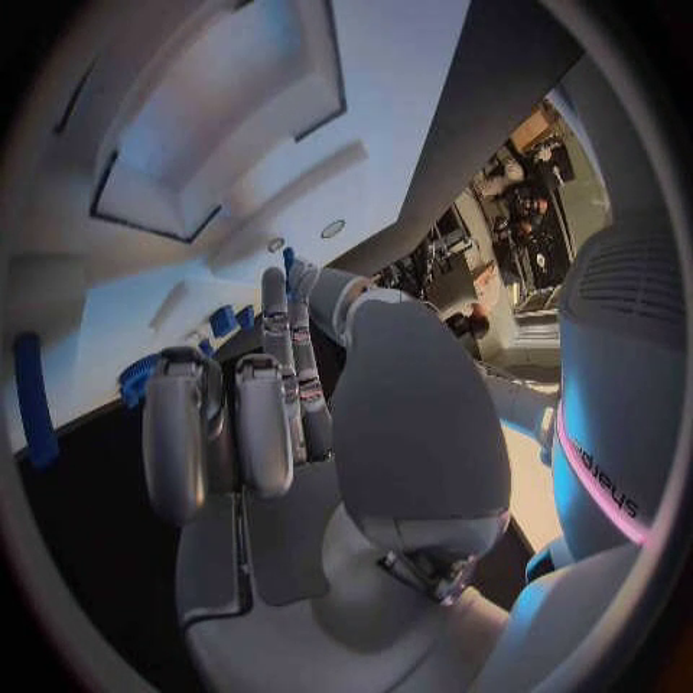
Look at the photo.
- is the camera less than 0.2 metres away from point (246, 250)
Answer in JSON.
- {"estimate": true}
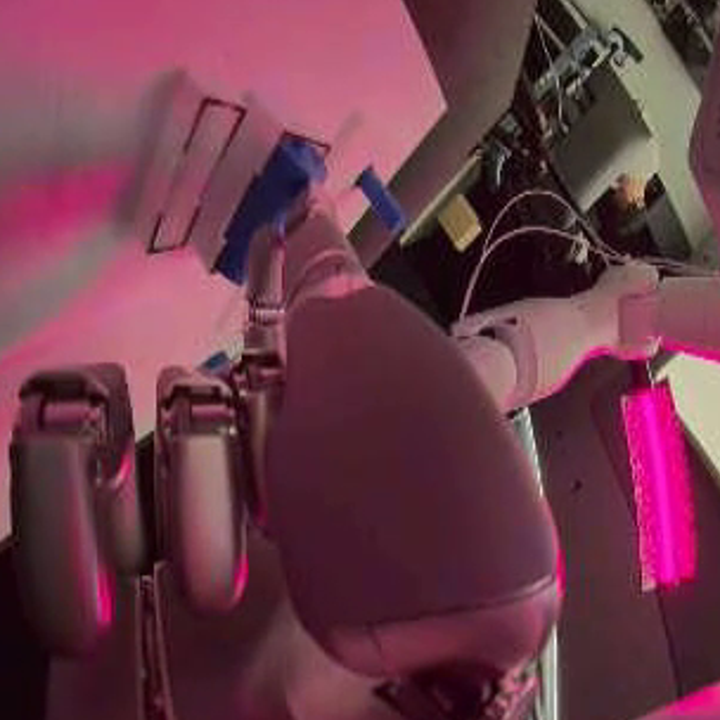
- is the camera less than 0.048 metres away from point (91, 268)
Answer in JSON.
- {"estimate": false}
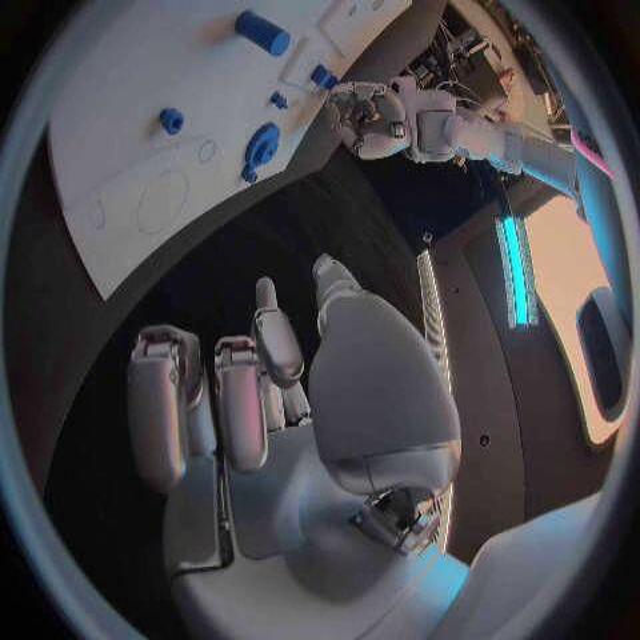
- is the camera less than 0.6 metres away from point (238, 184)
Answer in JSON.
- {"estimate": true}
